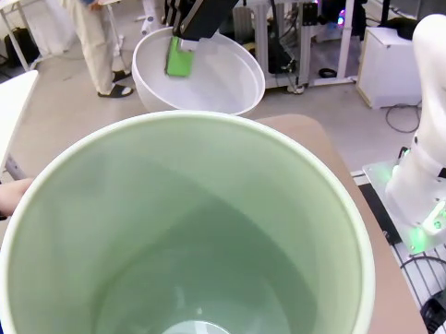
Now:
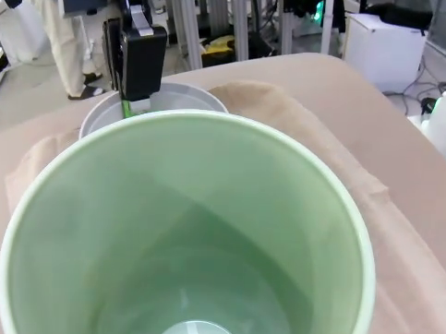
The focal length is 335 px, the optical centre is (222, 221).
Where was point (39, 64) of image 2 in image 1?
[69, 57]
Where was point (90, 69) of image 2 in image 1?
[120, 67]
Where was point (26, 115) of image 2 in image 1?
[57, 109]
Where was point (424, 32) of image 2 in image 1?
hidden
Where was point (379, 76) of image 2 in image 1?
[393, 89]
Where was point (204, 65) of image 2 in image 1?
hidden
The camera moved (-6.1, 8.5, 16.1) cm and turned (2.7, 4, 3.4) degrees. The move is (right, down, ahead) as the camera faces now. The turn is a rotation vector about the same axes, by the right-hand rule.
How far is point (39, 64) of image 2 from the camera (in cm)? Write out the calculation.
Same point in image 1: (69, 57)
Lens distortion: too large to triangulate
Estimated depth ≈ 247.0 cm
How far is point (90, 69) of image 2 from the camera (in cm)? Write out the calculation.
Same point in image 1: (120, 67)
Lens distortion: too large to triangulate
Estimated depth ≈ 220.6 cm
